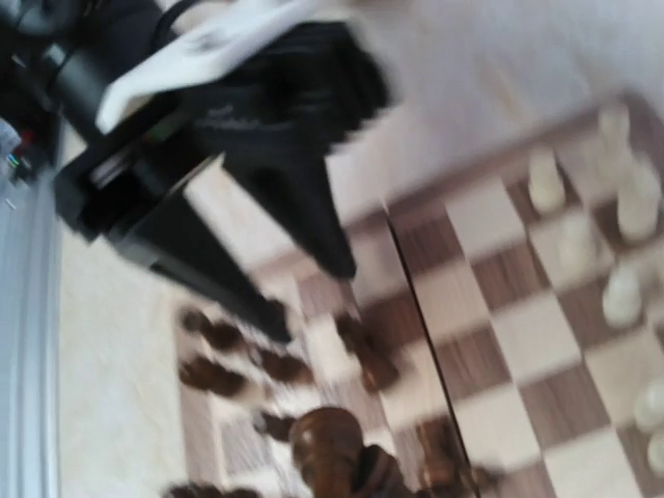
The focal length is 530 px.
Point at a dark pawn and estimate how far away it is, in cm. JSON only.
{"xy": [201, 374], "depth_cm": 24.4}
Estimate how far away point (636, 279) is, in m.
0.179
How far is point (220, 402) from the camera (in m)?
0.271
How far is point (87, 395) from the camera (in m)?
0.355
